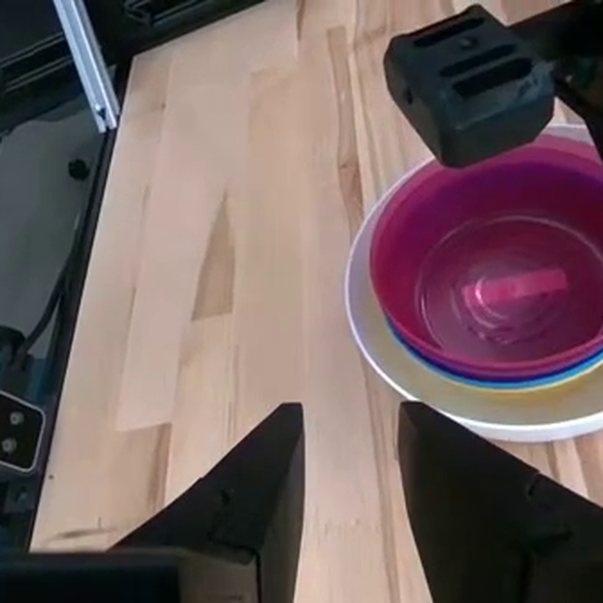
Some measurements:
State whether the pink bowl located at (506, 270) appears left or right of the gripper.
Should be right.
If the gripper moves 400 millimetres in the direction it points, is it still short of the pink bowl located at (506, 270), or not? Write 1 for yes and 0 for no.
0
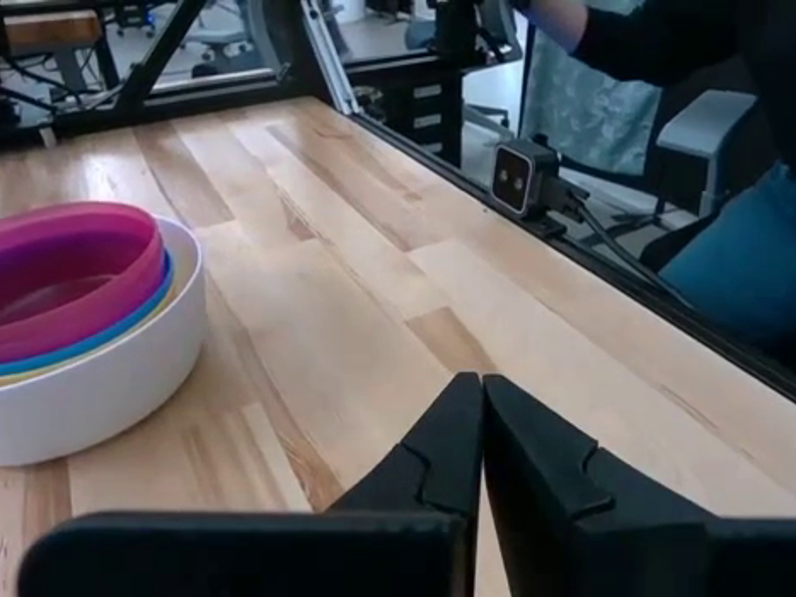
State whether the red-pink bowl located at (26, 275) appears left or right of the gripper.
Should be left.
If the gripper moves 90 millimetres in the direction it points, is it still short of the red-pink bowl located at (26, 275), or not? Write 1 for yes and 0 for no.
1
